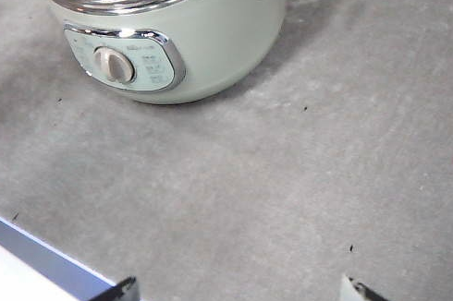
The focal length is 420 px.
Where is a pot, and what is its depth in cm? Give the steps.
Location: (214, 42)
Edge pixels: (70, 46), (271, 46)
Size in pixels = 271 - 70 = 201 px
Real size ≈ 20.2 cm
Distance from the camera = focal length × real size / size in pixels = 420 × 20.2 / 201 = 42.2 cm
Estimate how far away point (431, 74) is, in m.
0.434
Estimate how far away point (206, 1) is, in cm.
35.6
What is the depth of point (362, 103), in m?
0.432
